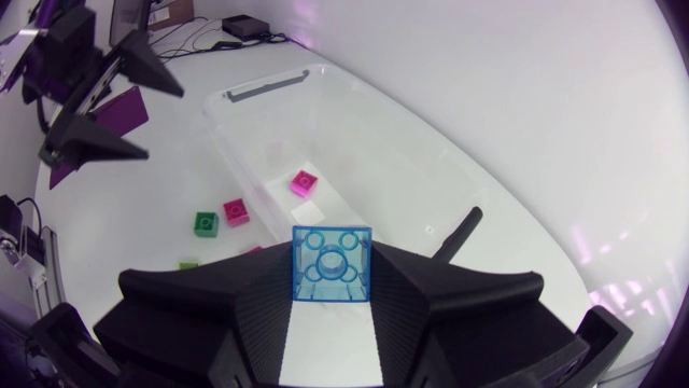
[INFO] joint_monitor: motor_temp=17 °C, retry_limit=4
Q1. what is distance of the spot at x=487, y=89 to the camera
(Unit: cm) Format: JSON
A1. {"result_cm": 43.1}

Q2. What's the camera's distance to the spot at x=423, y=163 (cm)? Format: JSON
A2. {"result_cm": 26.1}

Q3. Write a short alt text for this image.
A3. A black gripper holding a clear blue toy brick near a white bin and scattered colourful bricks.

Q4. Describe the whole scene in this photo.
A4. A black gripper holds a translucent blue toy brick above a white table, seen from a wrist or hand-held camera. Pink and green bricks lie on the table, and a white plastic bin has a pink brick inside. Another black gripper is visible at the upper left, with some cables and a small dark box in the background.

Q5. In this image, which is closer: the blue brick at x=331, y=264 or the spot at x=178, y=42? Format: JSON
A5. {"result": "blue brick at x=331, y=264"}

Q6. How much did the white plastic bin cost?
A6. The photo can't show that.

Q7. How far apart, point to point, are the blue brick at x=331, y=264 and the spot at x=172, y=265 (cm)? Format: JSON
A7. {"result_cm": 30.7}

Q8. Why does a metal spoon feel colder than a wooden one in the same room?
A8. Metal conducts heat away from your hand faster than wood does.

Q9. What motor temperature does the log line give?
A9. 17 °C

